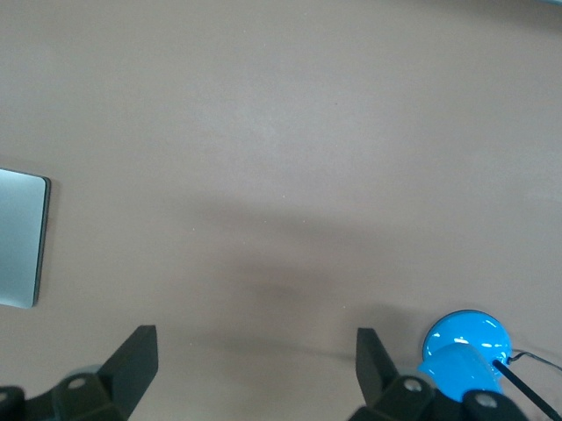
In camera coordinates, the point at 371,191 has a depth of 0.510 m.
The depth of the point at 429,254 is 0.521 m.
Measured from the camera, the point at 260,28 is 0.480 m away.
The segment joining the point at 217,325 and the point at 257,139 has a length of 0.299 m.
The range from the camera to the point at 428,89 is 0.489 m.
